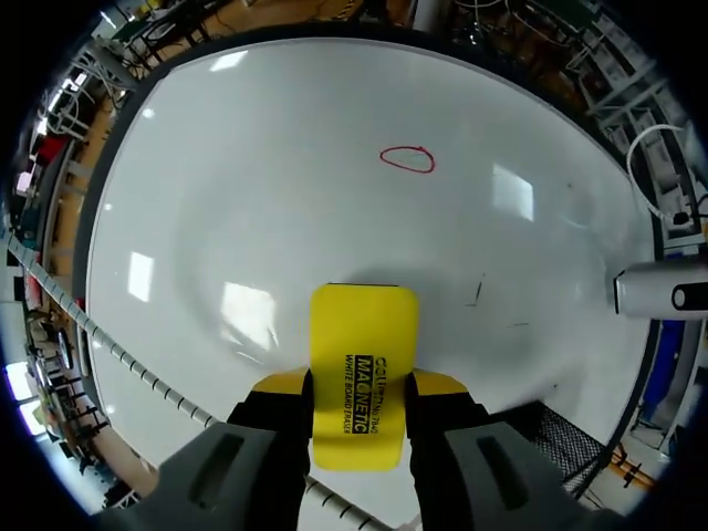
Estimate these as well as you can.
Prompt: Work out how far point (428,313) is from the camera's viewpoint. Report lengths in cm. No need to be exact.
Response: Maybe 14 centimetres.

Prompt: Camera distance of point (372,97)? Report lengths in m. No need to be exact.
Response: It's roughly 0.15 metres from the lens.

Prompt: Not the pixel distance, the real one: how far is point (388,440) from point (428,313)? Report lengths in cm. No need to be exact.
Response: roughly 8 centimetres

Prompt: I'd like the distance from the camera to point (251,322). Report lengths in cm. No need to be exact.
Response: Close to 14 centimetres.

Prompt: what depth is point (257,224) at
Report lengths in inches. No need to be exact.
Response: 6 inches.

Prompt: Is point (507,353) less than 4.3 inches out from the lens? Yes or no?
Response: No.

